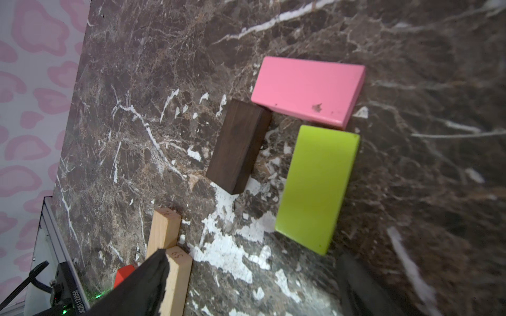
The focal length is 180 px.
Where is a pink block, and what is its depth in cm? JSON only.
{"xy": [306, 89], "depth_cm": 10.1}
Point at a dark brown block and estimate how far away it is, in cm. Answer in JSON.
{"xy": [238, 148], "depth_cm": 12.3}
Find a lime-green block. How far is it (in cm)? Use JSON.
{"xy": [315, 189], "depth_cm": 9.5}
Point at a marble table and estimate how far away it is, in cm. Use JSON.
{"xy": [410, 68], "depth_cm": 8.9}
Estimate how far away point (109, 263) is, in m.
0.243
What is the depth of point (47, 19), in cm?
36.3
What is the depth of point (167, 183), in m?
0.187
